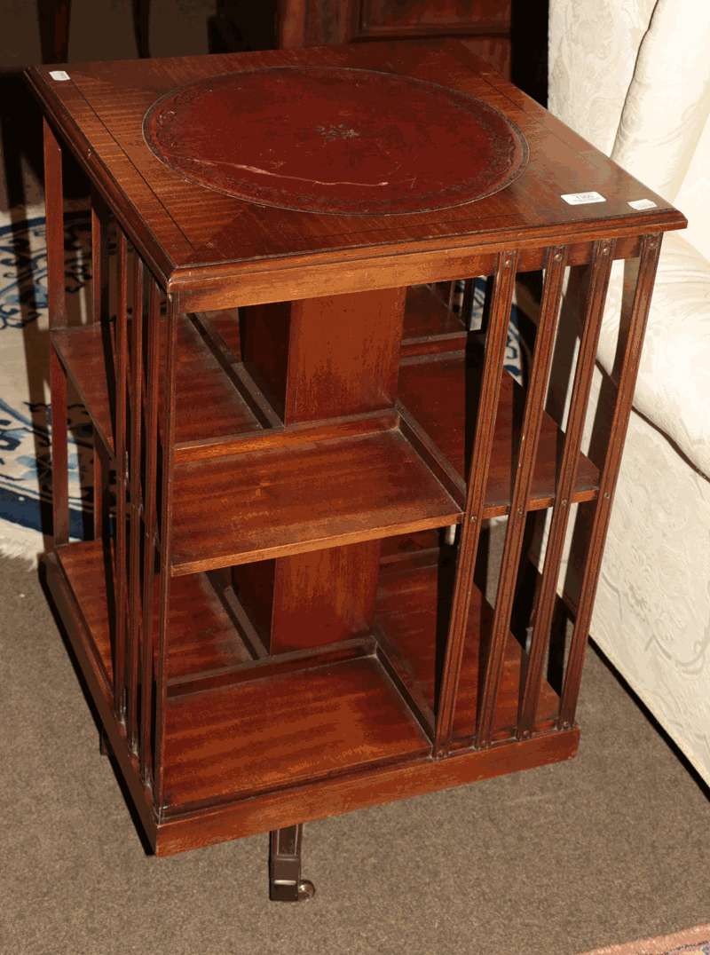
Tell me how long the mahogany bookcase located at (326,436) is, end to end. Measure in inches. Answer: 34.4 in
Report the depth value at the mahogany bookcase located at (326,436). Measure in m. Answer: 1.844 m
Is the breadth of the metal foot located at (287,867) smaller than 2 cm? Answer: No
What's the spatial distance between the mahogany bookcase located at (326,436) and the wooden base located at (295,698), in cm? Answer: 31.4 cm
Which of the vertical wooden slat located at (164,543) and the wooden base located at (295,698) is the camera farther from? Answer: The wooden base
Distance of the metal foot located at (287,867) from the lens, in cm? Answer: 197.5 cm
